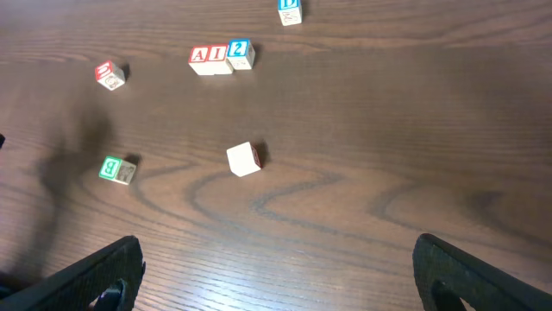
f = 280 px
Sweeping the cube at (109, 74) away from the block at (242, 154) means moving it which way in the image, left or right?
Answer:
left
Suppose the block at (242, 154) is moved to where the cube at (109, 74) now sits. Which way does it go in the image, left or right?
Answer:
left
